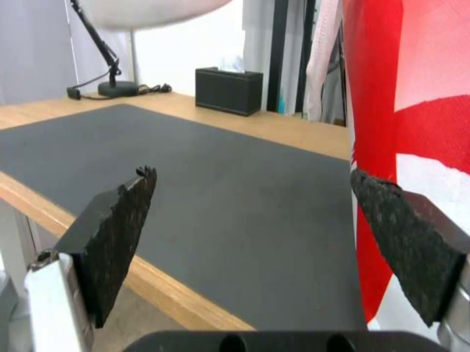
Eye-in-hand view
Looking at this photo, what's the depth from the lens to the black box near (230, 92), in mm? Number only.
757
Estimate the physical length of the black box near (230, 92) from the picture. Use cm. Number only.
22
